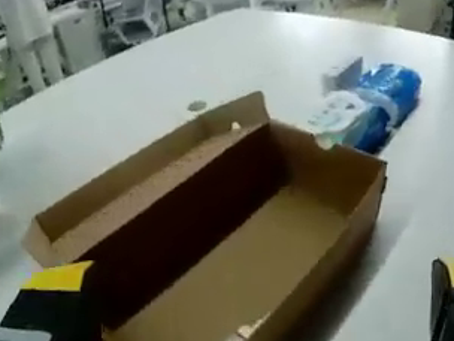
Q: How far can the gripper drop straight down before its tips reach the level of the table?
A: 7.1 inches.
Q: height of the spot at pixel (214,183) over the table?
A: 2.6 inches.
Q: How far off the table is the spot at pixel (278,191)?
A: 0.0 inches.
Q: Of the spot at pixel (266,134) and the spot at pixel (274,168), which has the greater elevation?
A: The spot at pixel (266,134).
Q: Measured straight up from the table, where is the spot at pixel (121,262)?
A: 2.4 inches.
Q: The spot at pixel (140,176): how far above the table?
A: 0.8 inches.
